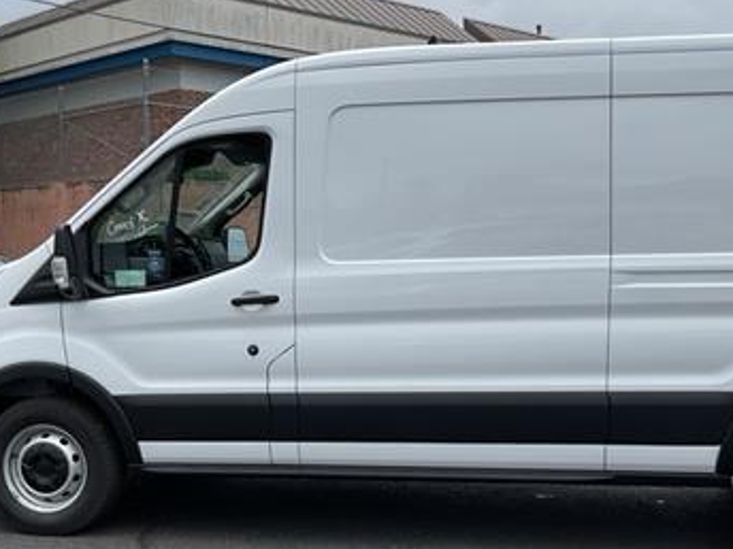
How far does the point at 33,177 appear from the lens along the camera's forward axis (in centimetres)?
2829

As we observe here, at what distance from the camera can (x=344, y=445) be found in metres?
5.43

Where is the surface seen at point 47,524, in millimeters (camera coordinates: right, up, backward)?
(-1580, -1251, -5842)

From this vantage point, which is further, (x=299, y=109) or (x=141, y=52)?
(x=141, y=52)

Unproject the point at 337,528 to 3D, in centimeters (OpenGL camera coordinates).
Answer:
(-15, -131, -589)

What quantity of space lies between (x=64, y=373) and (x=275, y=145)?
153 cm

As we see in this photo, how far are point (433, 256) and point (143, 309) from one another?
1.47 m

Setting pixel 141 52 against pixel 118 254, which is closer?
pixel 118 254

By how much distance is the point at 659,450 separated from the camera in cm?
505

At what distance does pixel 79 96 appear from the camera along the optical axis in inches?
1050

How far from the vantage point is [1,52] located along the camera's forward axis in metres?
29.5

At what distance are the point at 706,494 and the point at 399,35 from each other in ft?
73.6

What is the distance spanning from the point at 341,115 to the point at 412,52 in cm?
45

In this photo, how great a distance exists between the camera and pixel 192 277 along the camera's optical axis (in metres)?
5.63

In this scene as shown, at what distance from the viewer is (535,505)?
246 inches

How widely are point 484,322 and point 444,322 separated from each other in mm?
188

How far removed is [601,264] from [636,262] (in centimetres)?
15

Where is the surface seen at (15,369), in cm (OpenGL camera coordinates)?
(-172, -47, -580)

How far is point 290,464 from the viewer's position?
553 centimetres

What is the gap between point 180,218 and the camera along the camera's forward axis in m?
5.70
